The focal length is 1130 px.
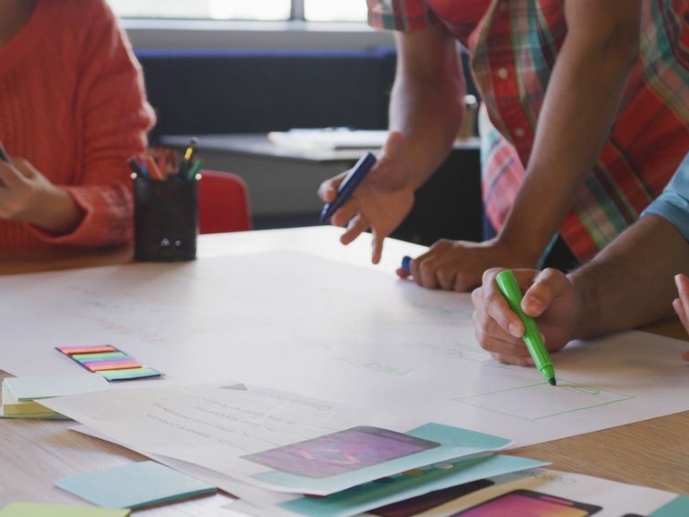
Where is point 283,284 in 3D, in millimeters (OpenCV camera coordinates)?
(-80, 34, 1489)

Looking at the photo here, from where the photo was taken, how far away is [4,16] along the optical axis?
75.3 inches

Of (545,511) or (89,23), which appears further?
(89,23)

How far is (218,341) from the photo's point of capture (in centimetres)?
118

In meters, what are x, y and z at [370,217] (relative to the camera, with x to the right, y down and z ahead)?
(0.04, -0.06, 1.62)

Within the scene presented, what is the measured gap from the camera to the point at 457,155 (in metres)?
3.71

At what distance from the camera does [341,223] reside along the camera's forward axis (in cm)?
160

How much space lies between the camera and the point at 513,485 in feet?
2.51

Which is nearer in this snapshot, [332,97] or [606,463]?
[606,463]

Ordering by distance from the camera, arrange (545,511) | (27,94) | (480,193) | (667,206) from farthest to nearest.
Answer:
(480,193) → (27,94) → (667,206) → (545,511)

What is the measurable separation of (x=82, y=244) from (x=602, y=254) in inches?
32.4

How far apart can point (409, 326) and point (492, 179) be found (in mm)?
756

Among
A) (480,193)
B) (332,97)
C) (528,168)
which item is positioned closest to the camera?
(528,168)

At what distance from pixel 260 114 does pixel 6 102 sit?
3278 millimetres

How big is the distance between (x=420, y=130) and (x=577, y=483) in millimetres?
1170

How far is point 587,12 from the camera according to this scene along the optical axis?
153 centimetres

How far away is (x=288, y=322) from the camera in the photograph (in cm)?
127

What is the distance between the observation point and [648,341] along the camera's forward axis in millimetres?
1182

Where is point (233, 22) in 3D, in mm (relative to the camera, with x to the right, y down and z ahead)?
(-517, -1102, 5323)

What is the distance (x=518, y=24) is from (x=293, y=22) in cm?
394

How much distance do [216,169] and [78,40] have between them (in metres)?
2.98

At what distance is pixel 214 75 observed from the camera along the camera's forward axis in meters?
4.99

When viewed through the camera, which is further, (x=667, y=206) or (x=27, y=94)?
(x=27, y=94)
